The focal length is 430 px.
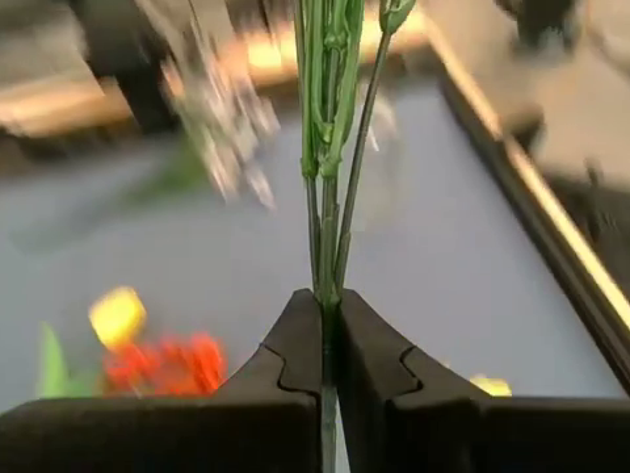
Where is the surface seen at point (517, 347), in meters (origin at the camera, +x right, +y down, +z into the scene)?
(0.170, 0.094, 0.368)

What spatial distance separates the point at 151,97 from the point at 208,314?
0.914 ft

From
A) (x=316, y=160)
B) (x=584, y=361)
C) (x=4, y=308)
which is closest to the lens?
(x=316, y=160)

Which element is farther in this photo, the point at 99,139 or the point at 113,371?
the point at 99,139

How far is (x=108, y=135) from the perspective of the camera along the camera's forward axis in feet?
1.778

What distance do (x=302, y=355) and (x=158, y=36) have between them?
0.487 metres

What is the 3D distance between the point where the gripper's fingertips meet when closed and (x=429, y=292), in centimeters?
31.3

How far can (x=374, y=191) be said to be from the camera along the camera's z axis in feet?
1.563

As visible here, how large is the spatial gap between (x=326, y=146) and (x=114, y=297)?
38.2cm

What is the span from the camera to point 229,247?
448 mm

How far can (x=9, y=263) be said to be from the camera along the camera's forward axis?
0.455m

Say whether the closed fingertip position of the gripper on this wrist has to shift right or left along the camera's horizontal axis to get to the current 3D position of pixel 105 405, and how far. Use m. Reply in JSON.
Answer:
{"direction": "left", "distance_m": 0.020}

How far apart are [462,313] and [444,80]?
1.067 ft

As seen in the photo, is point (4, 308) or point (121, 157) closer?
point (4, 308)

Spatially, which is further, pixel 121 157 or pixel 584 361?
pixel 121 157

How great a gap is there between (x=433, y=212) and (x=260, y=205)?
188mm

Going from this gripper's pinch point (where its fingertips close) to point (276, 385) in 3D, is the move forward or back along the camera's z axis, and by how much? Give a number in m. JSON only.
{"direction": "back", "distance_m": 0.050}

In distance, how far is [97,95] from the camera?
23.64 inches

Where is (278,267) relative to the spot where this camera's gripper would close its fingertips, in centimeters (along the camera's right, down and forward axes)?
(-4.0, 1.2, 32.1)

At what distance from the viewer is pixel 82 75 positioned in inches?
26.54

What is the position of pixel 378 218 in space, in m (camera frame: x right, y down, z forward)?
(0.066, -0.019, 0.455)

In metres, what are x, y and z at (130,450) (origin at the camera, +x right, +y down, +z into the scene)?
(-0.015, 0.017, 0.033)

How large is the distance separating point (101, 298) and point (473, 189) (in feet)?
1.343

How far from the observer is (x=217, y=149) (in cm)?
48.8

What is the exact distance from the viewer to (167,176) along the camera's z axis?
0.511 m

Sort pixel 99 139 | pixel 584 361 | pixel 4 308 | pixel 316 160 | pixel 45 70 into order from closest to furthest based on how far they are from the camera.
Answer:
pixel 316 160
pixel 584 361
pixel 4 308
pixel 99 139
pixel 45 70

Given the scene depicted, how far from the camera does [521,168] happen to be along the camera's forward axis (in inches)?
18.16
